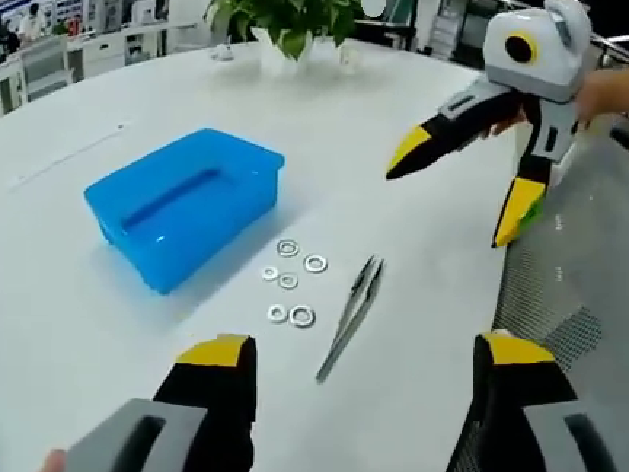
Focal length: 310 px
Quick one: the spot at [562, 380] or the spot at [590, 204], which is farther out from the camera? spot at [590, 204]
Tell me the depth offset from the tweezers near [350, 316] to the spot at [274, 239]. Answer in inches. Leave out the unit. 2.2
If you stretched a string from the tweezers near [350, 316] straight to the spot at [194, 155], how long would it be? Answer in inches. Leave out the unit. 9.4
